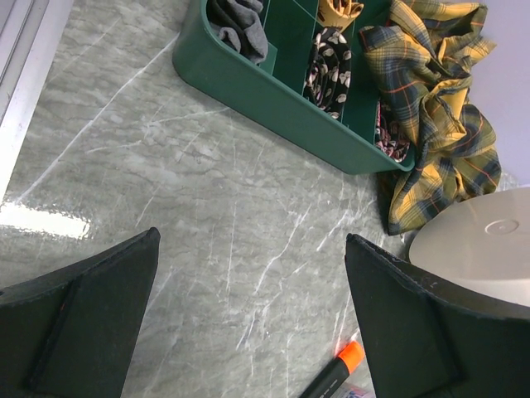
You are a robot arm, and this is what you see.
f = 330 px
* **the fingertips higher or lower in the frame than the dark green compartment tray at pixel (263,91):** lower
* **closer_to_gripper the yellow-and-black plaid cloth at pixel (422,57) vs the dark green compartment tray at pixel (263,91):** dark green compartment tray
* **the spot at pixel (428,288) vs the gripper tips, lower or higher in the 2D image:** lower
